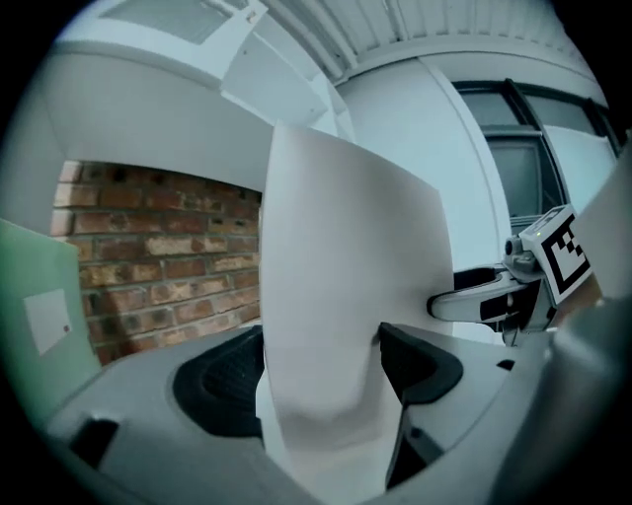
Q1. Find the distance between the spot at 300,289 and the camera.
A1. The spot at 300,289 sits about 7.6 centimeters away.

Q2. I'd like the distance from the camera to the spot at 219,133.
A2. Somewhere near 19.4 centimeters.

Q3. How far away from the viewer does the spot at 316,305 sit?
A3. Roughly 7.8 centimeters from the viewpoint.

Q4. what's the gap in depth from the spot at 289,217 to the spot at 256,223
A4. Depth difference is 44.3 centimeters.

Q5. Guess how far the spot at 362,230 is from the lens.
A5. That's 9.5 centimeters.

